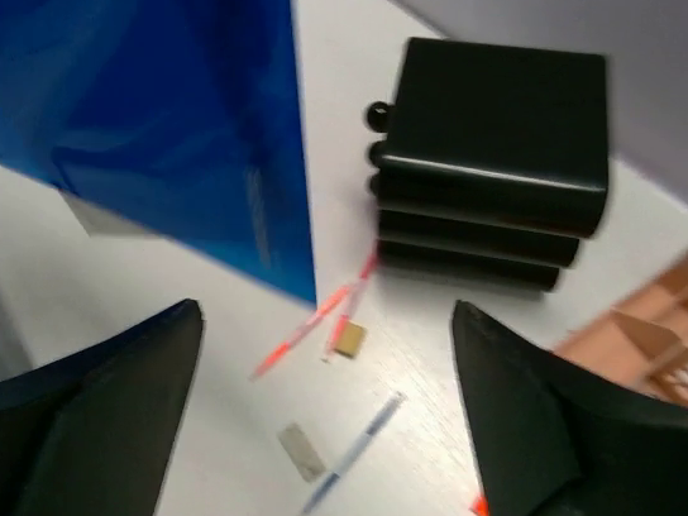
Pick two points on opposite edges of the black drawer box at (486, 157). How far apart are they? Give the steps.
Physical span ~ 23.4 cm
Endpoints: (475, 279), (497, 46)
Span in pixels = sqrt((497 - 475)**2 + (279 - 46)**2) = 234 px
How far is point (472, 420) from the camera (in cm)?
11.9
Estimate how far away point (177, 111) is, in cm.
19.2
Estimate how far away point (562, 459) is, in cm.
7.0
